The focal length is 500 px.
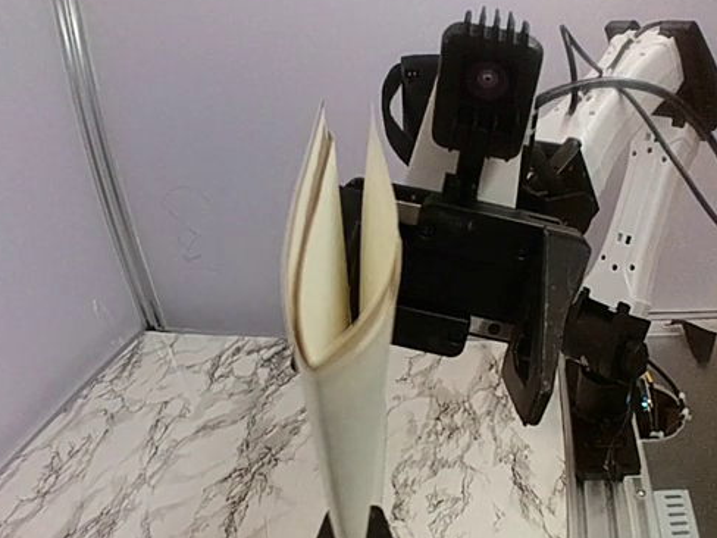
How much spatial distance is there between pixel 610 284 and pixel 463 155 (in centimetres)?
31.9

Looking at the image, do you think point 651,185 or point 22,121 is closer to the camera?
point 651,185

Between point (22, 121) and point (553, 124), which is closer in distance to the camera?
point (553, 124)

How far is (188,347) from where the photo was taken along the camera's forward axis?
78.1 cm

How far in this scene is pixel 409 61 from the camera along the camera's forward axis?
265mm

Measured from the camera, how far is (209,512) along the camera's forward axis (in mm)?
467

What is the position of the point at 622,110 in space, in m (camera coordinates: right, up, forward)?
(0.206, 0.123, 0.338)

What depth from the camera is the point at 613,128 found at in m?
0.333

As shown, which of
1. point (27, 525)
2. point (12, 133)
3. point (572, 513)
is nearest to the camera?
point (572, 513)

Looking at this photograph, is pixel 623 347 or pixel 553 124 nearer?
pixel 553 124

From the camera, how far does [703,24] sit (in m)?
0.471

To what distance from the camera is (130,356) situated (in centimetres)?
78.5

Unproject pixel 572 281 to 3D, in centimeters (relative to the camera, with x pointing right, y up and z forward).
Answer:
(7.6, -0.4, 16.5)

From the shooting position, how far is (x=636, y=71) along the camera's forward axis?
1.129ft

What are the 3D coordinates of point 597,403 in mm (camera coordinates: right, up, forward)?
(250, -140, 467)

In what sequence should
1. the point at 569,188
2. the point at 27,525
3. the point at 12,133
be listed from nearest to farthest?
the point at 569,188
the point at 27,525
the point at 12,133

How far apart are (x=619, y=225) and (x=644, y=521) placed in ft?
0.932

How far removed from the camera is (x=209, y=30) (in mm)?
657

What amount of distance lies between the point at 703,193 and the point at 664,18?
9.41 inches

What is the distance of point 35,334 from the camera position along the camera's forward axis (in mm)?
660

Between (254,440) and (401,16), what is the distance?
1.837 feet

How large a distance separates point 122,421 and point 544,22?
770mm

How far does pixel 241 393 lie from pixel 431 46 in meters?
0.524
